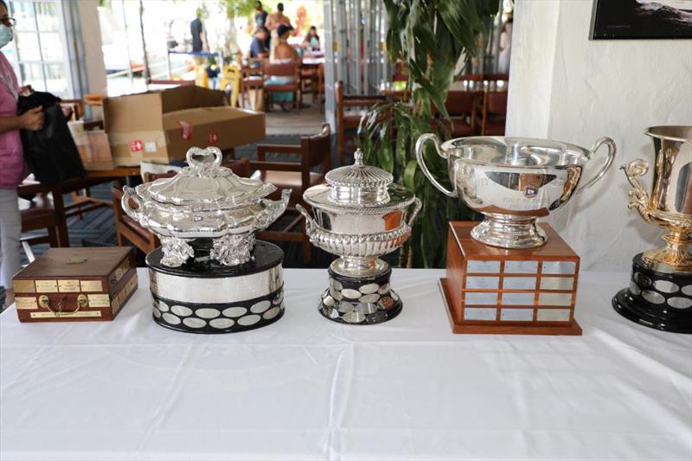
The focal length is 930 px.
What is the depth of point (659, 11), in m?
2.498
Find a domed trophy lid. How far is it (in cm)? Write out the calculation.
Position in the image: (358, 183)
Endpoints: (327, 182), (389, 184)
Span in pixels = sqrt((389 - 327)^2 + (184 - 182)^2) = 62 px
Real span: about 13.8 cm
Distance = focal length * real span / span in pixels = 930 * 13.8 / 62 = 207.0 cm
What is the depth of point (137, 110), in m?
3.706
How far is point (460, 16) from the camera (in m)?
2.816
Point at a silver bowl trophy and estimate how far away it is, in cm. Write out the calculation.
Position in the image: (511, 233)
Endpoints: (511, 333), (513, 137)
Span in pixels = sqrt((513 - 511)^2 + (333 - 137)^2) = 196 px
Real span: about 43.5 cm
Distance = focal length * real span / span in pixels = 930 * 43.5 / 196 = 206.4 cm
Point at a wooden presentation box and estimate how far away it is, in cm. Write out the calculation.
Position in the image: (510, 285)
Endpoints: (441, 278), (576, 296)
Span in pixels = sqrt((576 - 441)^2 + (296 - 278)^2) = 136 px
Real span: about 30.2 cm
Distance = focal length * real span / span in pixels = 930 * 30.2 / 136 = 206.5 cm
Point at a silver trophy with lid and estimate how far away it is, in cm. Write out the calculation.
Position in the image: (360, 239)
Endpoints: (360, 150), (360, 322)
Span in pixels = 322 - 150 = 172 px
Real span: about 38.3 cm
Distance = focal length * real span / span in pixels = 930 * 38.3 / 172 = 207.1 cm
